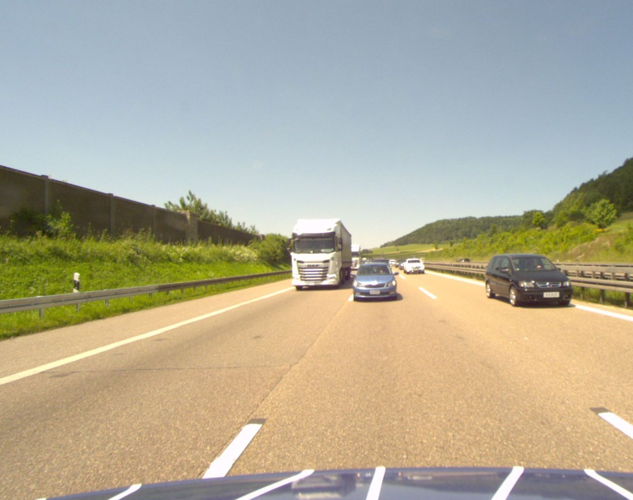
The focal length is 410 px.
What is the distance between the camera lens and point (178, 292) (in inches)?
780

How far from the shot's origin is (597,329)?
793 cm

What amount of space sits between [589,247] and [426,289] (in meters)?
52.3

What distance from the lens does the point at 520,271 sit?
1334cm

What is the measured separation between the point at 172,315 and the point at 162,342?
16.7ft

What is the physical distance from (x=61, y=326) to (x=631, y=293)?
1562 centimetres

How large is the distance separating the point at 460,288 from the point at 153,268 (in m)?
17.1

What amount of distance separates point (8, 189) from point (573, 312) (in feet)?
73.1

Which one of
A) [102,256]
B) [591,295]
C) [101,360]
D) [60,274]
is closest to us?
[101,360]

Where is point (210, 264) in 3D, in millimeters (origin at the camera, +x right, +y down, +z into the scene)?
(-7831, 1176, 33467)

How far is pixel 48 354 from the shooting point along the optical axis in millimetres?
8853

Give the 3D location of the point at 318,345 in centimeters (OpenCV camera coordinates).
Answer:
(12, 191, 814)

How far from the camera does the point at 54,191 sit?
22.0 m

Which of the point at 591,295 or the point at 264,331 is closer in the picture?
the point at 264,331

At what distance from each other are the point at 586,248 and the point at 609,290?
5734cm

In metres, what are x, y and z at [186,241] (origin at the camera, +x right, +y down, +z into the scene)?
(-10.40, -0.69, 36.42)

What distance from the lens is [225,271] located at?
33706 mm

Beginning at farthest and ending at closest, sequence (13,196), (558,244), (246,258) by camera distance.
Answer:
1. (558,244)
2. (246,258)
3. (13,196)

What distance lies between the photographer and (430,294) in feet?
57.3

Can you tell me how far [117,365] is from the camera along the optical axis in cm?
761

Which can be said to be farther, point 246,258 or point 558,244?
point 558,244

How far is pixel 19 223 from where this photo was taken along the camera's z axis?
1997 cm

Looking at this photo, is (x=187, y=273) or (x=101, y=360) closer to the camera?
(x=101, y=360)
